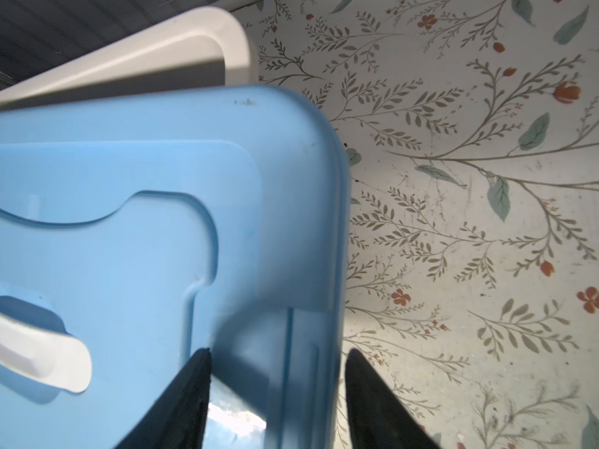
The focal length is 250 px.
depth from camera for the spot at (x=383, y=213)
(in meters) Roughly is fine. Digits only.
0.25
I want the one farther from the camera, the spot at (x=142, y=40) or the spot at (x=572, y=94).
spot at (x=572, y=94)
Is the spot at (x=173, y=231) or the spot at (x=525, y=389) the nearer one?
spot at (x=173, y=231)
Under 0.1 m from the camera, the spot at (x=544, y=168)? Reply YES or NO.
NO
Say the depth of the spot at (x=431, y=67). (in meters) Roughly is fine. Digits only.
0.25
